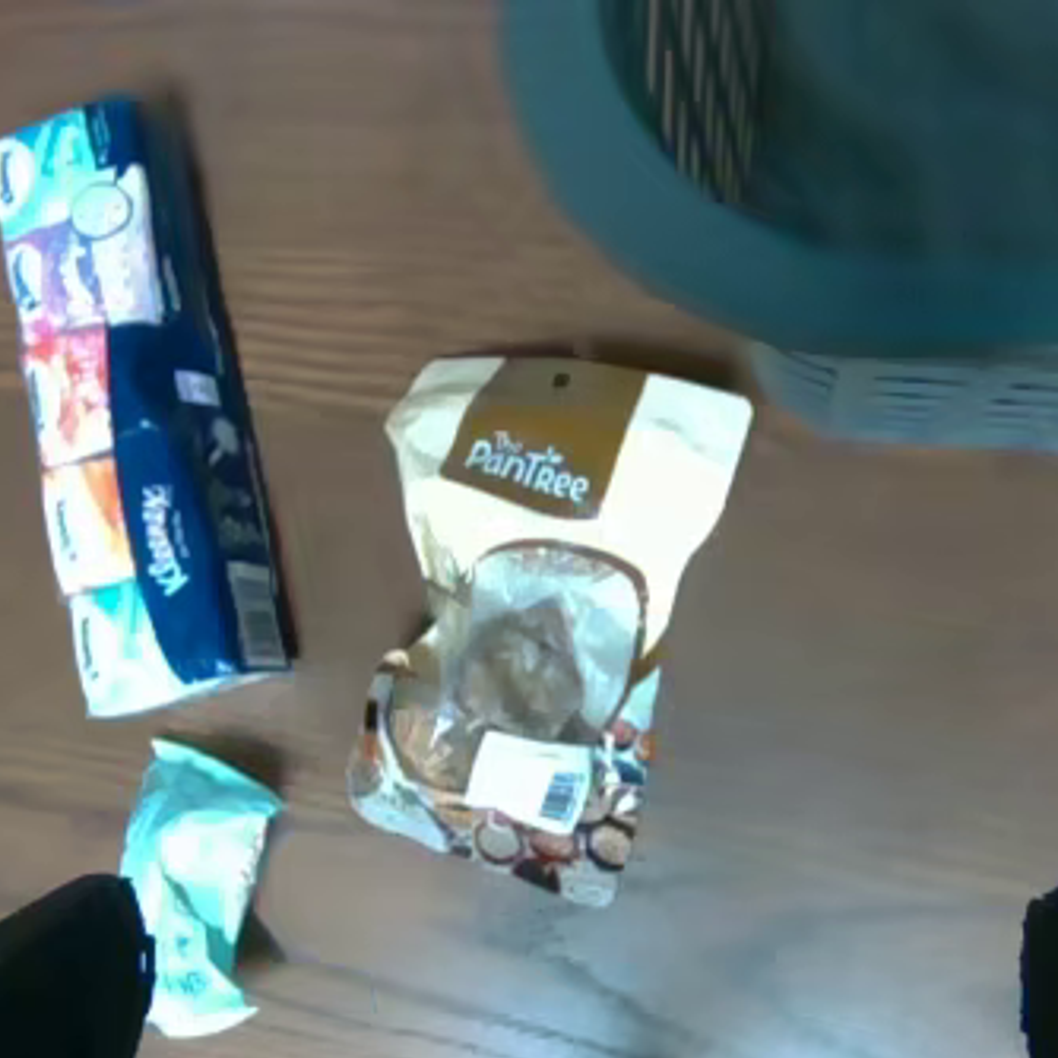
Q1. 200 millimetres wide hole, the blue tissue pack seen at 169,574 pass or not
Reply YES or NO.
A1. YES

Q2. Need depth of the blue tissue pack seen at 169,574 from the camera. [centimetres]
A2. 42.0 centimetres or so.

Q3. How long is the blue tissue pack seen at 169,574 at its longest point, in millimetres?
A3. About 263 millimetres.

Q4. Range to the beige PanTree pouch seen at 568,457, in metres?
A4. The beige PanTree pouch seen at 568,457 sits about 0.408 metres away.

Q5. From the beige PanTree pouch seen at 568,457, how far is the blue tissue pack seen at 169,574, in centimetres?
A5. They're about 17.0 centimetres apart.

